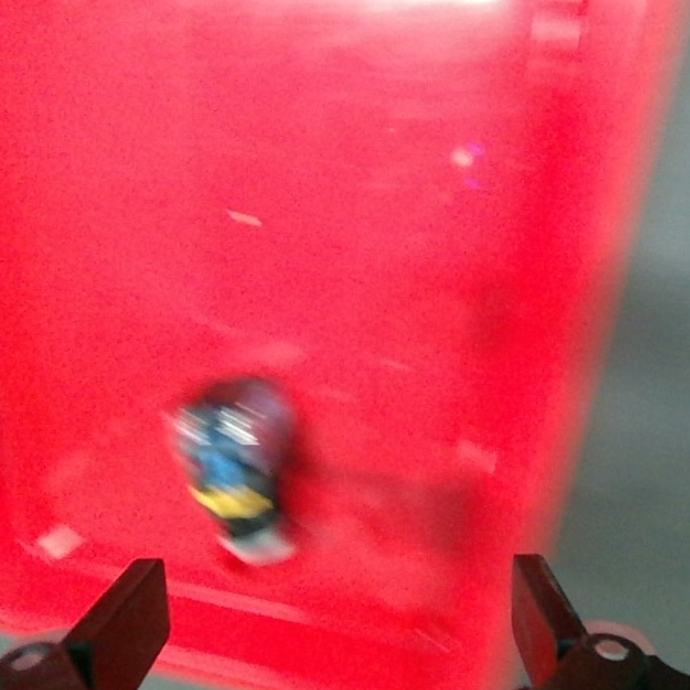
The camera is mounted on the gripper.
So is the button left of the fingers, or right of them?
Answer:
Left!
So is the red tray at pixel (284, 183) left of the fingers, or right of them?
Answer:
Left!
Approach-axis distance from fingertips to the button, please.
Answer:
Approximately 0.065 m.
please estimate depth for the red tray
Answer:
0.210 m or so.
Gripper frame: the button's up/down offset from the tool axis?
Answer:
Shift 0.021 m up to line up.
